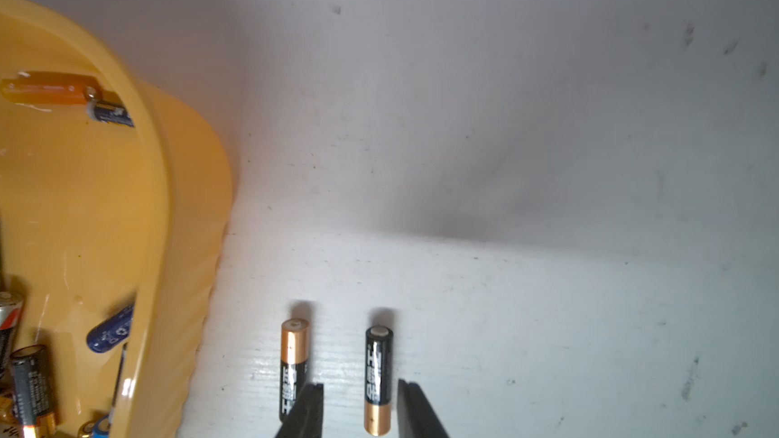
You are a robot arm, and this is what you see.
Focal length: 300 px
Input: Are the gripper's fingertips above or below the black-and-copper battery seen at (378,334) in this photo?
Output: Below.
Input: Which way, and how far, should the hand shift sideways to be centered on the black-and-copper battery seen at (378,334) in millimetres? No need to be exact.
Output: 10mm right.
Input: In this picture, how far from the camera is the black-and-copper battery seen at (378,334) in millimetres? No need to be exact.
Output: 145mm.
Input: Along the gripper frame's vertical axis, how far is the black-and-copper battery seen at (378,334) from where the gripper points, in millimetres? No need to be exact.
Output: 20mm down.
